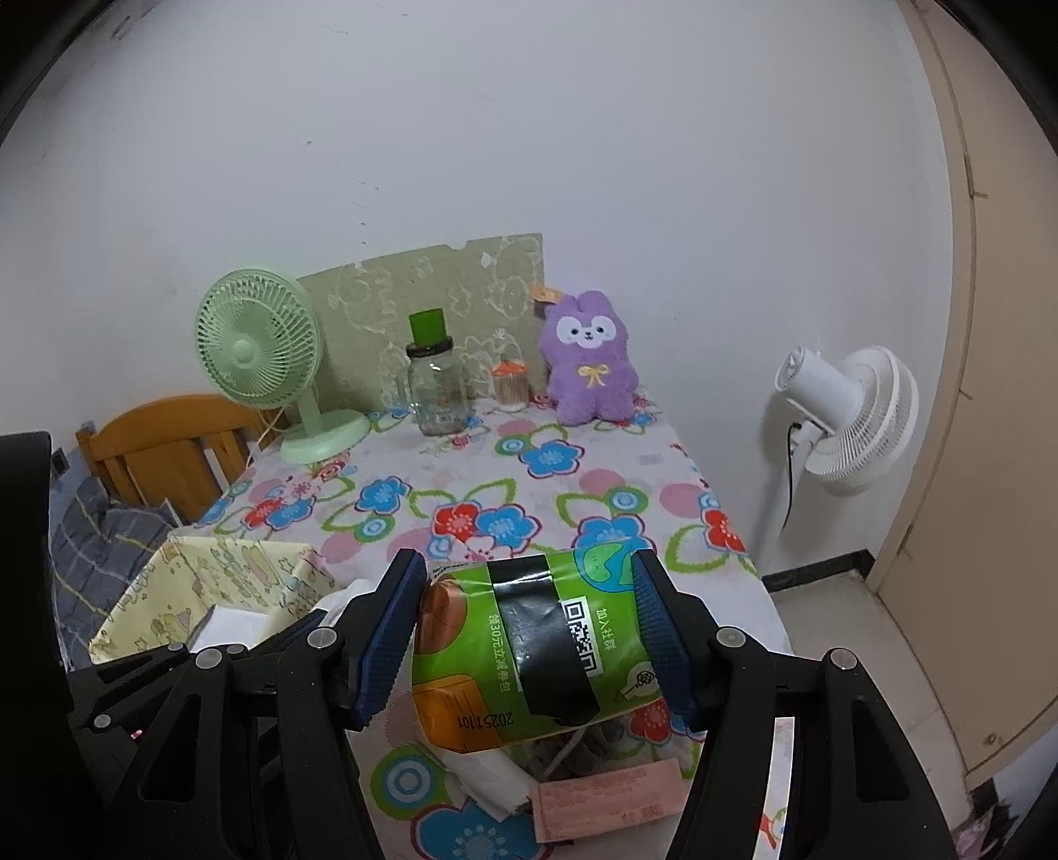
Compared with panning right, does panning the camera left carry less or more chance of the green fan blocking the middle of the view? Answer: More.
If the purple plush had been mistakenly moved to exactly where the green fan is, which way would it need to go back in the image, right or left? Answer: Right.
